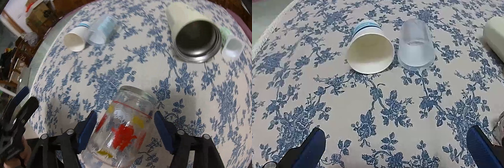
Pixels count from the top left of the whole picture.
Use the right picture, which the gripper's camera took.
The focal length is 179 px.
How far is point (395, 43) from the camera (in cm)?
34.2
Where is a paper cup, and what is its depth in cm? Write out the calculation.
Pixel: (369, 49)
Edges: (347, 61), (386, 37)
Span in the image = sqrt((386 - 347)^2 + (61 - 37)^2) = 46 px
Real span: about 6.9 cm
Distance = focal length * real span / span in the image = 179 * 6.9 / 46 = 26.9 cm
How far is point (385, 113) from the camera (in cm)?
23.2
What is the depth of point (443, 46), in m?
0.346
